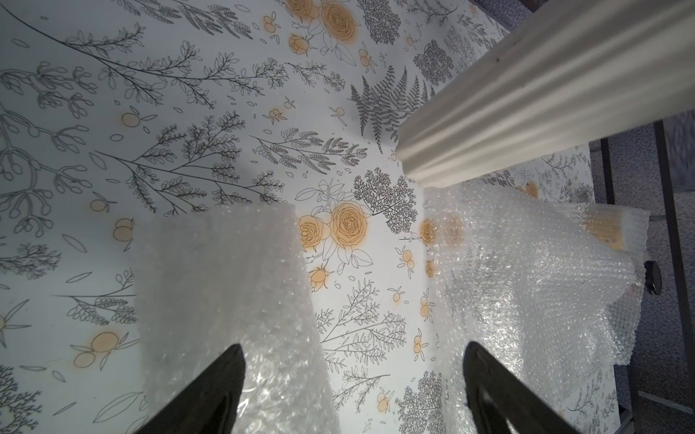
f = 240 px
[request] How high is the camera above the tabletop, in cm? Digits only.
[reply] 20.3
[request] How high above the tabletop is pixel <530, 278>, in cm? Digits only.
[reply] 1.9
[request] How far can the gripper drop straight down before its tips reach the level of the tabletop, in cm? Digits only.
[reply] 11.5
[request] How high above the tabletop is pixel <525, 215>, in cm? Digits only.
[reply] 2.7
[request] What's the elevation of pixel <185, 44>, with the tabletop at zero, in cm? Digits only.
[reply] 0.0
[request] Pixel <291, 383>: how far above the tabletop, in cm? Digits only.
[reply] 7.0
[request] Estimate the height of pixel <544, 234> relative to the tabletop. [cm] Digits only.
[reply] 3.6
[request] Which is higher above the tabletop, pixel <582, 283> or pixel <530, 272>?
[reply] pixel <582, 283>
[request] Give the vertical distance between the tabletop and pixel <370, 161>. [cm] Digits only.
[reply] 0.0
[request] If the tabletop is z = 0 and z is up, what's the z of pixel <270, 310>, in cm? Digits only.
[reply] 7.0
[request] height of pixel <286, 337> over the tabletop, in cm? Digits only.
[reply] 6.8
